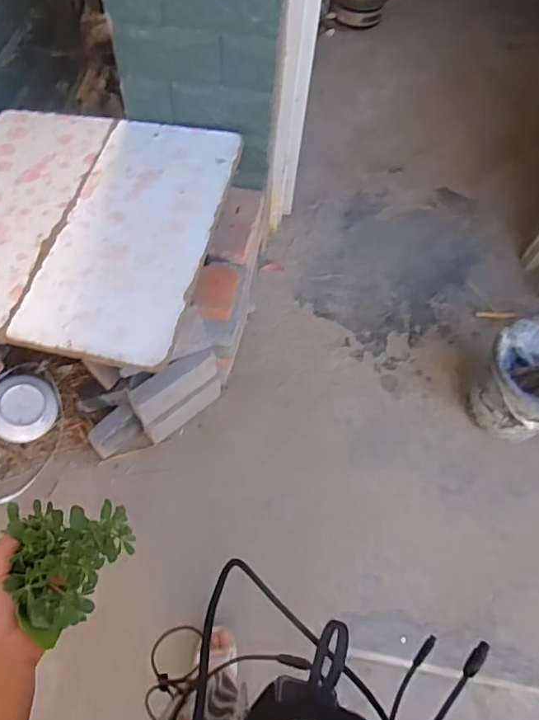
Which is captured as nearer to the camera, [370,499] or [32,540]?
[32,540]

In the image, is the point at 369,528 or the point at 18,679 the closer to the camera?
the point at 18,679

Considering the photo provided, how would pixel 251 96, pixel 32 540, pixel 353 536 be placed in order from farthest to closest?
pixel 353 536, pixel 251 96, pixel 32 540

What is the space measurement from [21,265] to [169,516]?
0.722 meters

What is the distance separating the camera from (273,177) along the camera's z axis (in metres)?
1.560

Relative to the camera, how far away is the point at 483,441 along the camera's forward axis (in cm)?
145.8

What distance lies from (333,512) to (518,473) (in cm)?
50.0

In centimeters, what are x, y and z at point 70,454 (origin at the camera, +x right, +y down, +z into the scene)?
(-53.5, 25.0, 134.0)

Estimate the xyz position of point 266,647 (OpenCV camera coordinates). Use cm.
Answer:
(-1.2, 64.0, 118.1)

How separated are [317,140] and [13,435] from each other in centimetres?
144.5

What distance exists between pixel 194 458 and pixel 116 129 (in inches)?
34.99

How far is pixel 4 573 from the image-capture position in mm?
426

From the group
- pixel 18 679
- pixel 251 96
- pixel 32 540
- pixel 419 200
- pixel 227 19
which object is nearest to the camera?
pixel 18 679

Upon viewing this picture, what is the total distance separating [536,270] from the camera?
1.739 m

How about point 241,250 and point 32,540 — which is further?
point 241,250

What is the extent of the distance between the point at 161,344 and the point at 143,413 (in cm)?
32.8

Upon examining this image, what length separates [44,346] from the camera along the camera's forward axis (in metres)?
0.973

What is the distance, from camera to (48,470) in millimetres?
1310

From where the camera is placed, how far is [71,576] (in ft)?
1.390

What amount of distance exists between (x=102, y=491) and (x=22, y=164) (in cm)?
85.0

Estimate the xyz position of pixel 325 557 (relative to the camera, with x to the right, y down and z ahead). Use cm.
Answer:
(13.4, 49.7, 133.9)

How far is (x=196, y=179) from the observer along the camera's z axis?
1189mm

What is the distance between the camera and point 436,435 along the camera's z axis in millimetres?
1453
